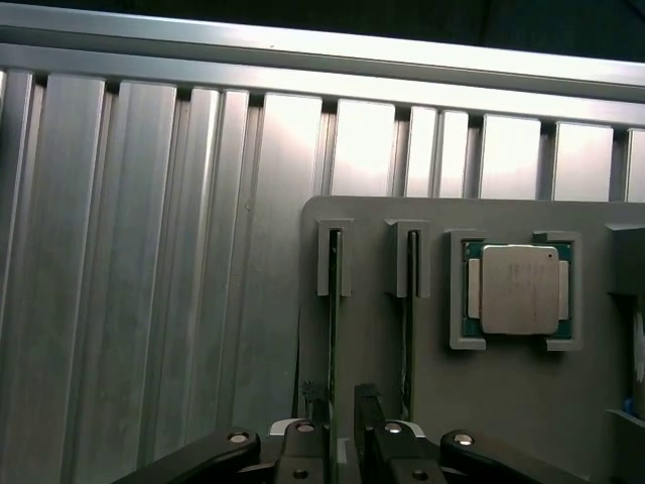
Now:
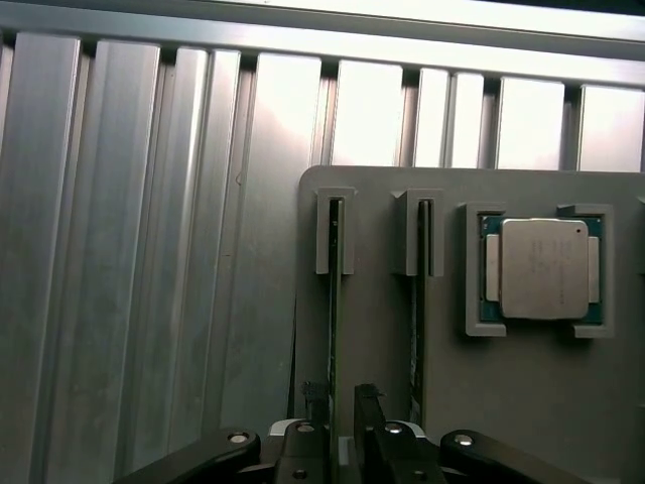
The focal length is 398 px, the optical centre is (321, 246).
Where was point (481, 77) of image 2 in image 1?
[465, 114]
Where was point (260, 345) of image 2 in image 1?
[267, 356]
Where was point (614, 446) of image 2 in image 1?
[583, 446]
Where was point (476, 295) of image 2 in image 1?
[459, 313]
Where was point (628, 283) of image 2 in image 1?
[596, 301]
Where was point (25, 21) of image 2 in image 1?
[56, 64]
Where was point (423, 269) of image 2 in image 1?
[412, 291]
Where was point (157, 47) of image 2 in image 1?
[174, 88]
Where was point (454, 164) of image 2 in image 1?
[441, 191]
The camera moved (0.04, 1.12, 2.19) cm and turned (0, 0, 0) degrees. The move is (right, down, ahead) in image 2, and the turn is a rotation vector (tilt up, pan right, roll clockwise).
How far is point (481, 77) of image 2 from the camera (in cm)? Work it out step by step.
Match in image 1: (465, 114)
Lens distortion: small
With the camera's turn undone = (465, 114) rotated by (0, 0, 0) degrees = (465, 114)
Disparity in y = 114 - 77 = 37 px
Pixels from centre = 114 - 246 = -132 px
Depth = (focal length * move down - pixels from centre * move ahead) / disparity = (398 * 1.12 - (-132) * 2.19) / 37 = (445.76 - (-289.08)) / 37 = 734.84 / 37 = 19.9 cm
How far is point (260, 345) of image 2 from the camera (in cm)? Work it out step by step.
Match in image 1: (267, 356)
Lens distortion: small
With the camera's turn undone = (267, 356) rotated by (0, 0, 0) degrees = (267, 356)
Disparity in y = 356 - 345 = 11 px
Pixels from centre = 356 - 246 = 110 px
Depth = (focal length * move down - pixels from centre * move ahead) / disparity = (398 * 1.12 - 110 * 2.19) / 11 = (445.76 - 240.9) / 11 = 204.86 / 11 = 18.6 cm
